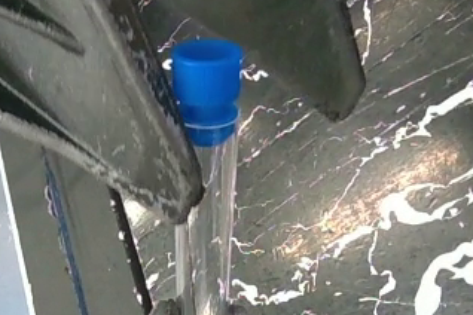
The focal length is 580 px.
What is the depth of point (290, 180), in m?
0.333
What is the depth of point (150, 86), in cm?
9.9
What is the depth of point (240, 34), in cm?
15.8
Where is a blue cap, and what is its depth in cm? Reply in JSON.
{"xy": [206, 66], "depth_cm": 10.0}
